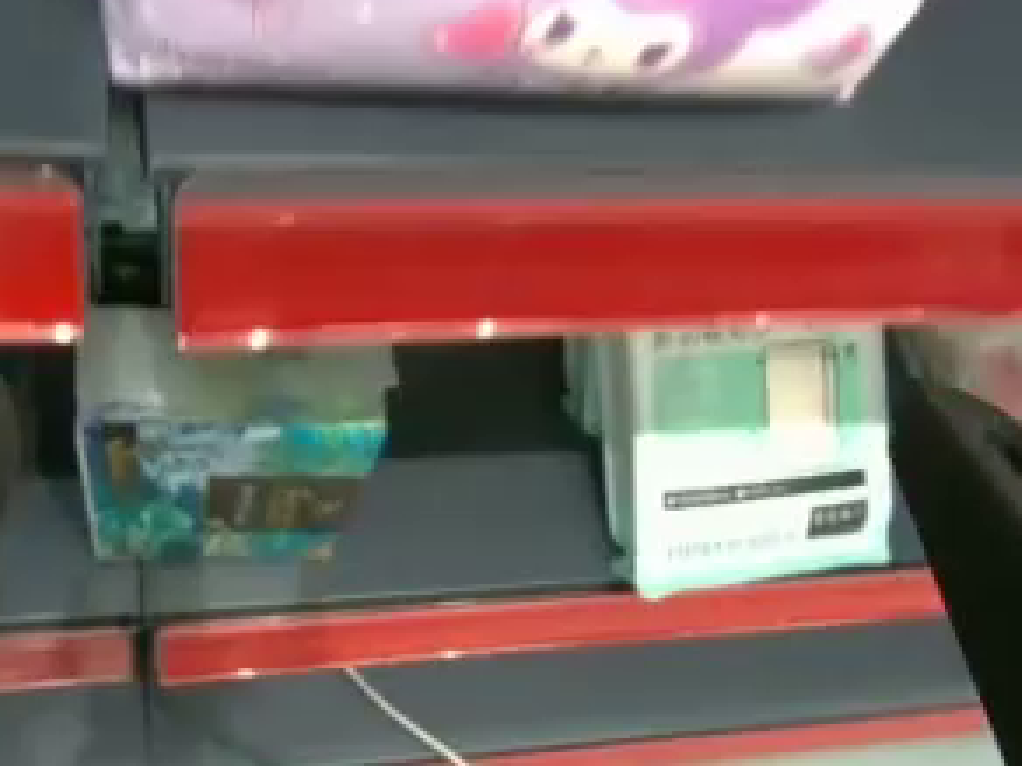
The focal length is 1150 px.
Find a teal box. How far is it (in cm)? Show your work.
Location: (236, 438)
Edges: (78, 431), (378, 450)
Size in pixels = √((378 - 78)² + (450 - 431)²) = 301 px
Physical size ≈ 13.7 cm
Distance = focal length × physical size / size in pixels = 1150 × 13.7 / 301 = 52.3 cm
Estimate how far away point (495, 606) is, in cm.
70.5
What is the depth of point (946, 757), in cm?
120.4
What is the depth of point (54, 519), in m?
0.67
